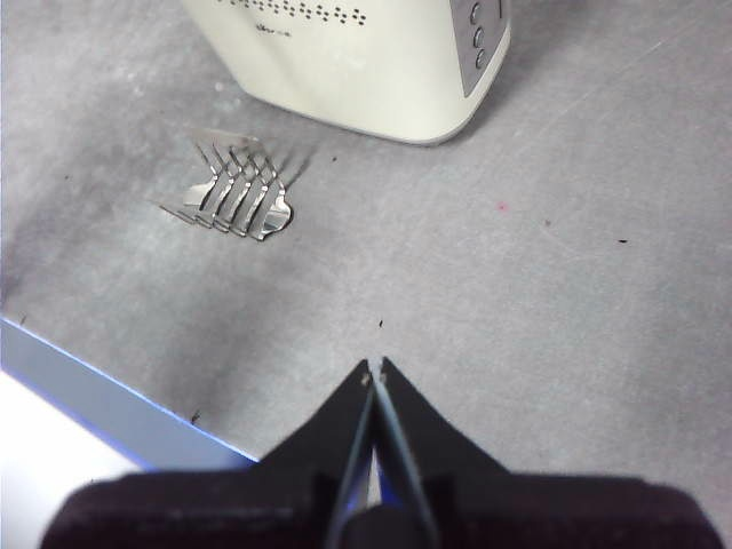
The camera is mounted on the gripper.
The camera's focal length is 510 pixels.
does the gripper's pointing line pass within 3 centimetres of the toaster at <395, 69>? no
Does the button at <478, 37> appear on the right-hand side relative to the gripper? yes
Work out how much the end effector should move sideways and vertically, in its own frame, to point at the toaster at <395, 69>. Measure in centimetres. right 1.4 centimetres / up 7.4 centimetres
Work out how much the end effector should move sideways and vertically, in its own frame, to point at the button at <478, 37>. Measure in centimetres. right 7.4 centimetres / up 9.5 centimetres
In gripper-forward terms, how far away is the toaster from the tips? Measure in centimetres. 28.0 centimetres
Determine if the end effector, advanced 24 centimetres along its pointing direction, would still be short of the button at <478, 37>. yes
